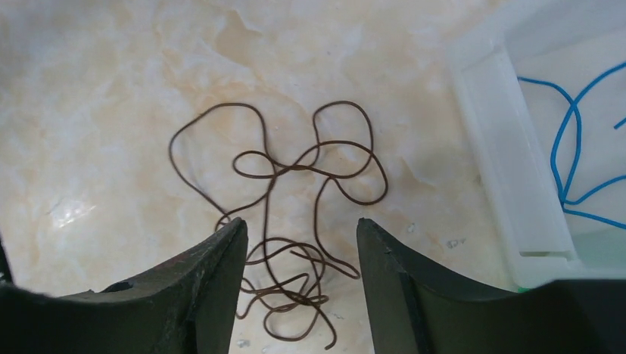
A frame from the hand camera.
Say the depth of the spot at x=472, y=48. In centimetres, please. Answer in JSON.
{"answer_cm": 14.9}
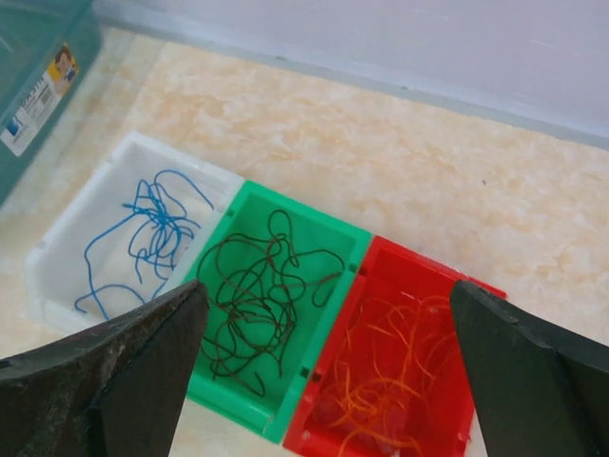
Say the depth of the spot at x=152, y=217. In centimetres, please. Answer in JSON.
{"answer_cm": 43.3}
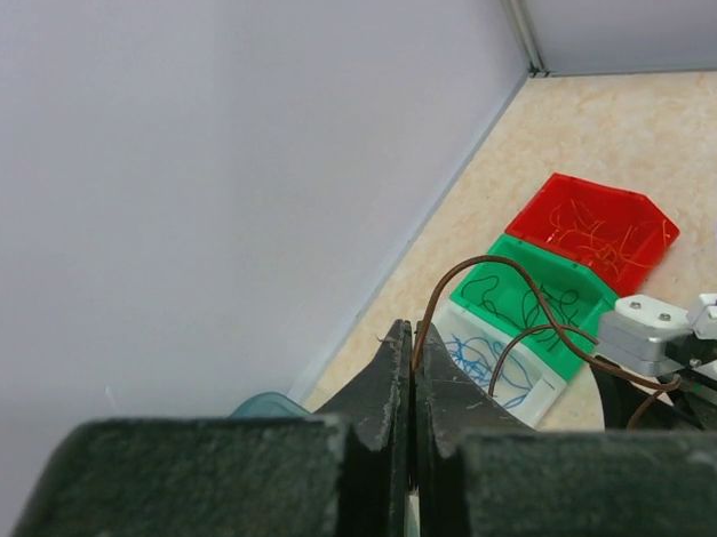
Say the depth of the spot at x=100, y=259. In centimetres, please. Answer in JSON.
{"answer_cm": 61.3}
